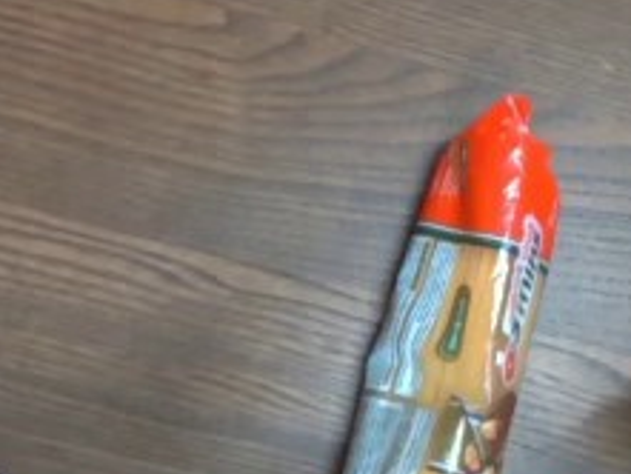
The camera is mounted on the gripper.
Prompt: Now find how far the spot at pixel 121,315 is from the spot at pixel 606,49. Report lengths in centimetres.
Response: 28.1

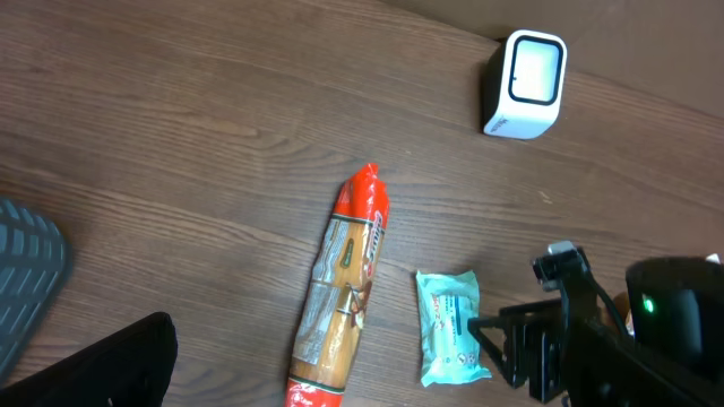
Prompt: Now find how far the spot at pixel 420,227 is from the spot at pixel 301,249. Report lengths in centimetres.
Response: 15.5

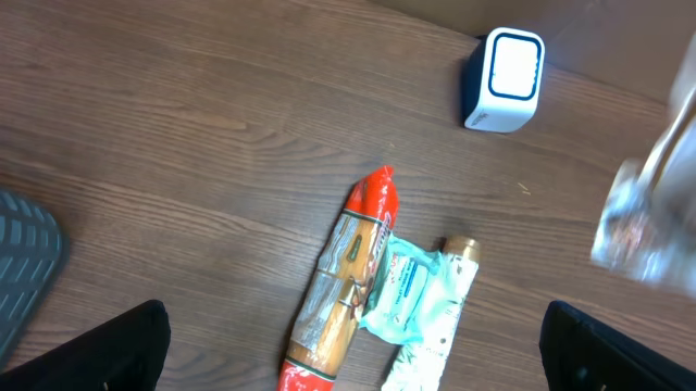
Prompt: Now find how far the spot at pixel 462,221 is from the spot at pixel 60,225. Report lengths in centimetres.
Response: 50.1

